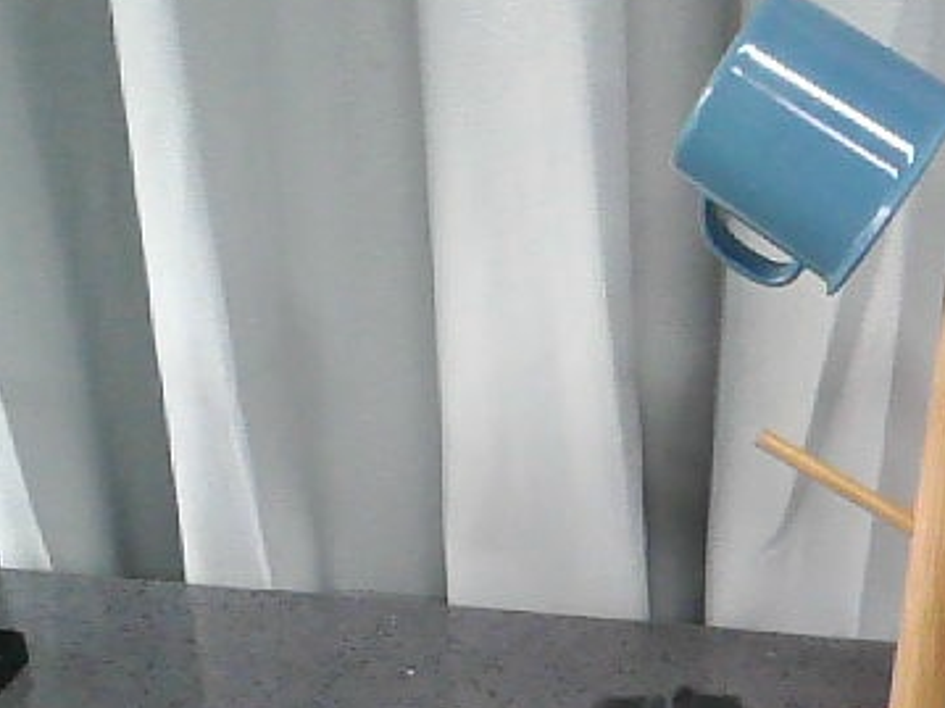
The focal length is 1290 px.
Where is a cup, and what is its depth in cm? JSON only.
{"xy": [814, 127], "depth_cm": 37.4}
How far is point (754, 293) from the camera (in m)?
0.56
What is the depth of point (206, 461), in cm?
63.8
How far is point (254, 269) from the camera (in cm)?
60.2
